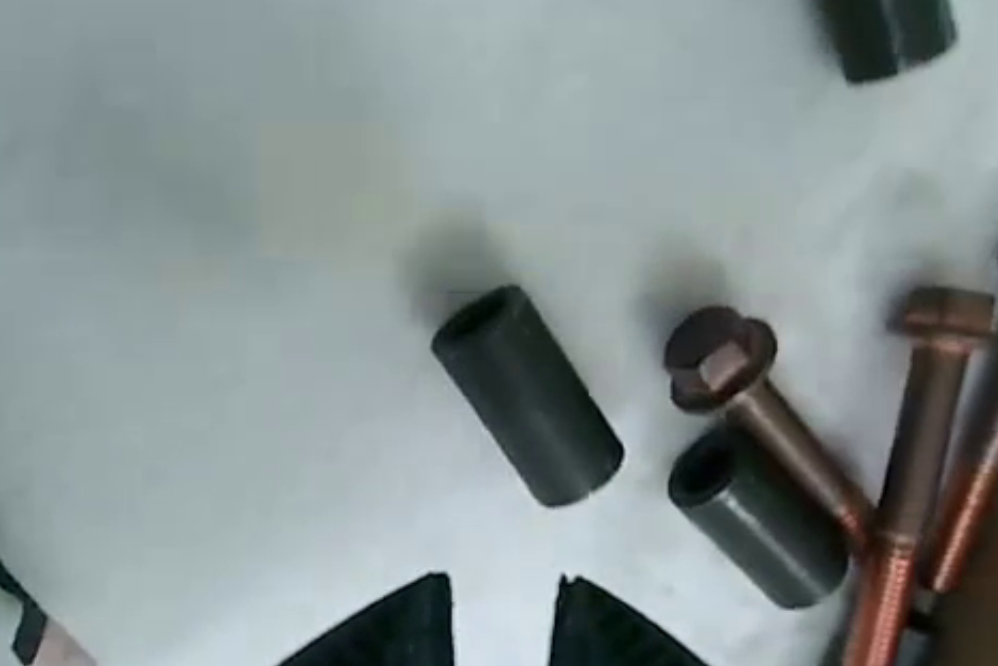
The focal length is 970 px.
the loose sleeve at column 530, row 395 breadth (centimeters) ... 2
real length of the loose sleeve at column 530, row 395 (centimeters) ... 4
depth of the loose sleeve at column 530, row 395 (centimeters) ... 16
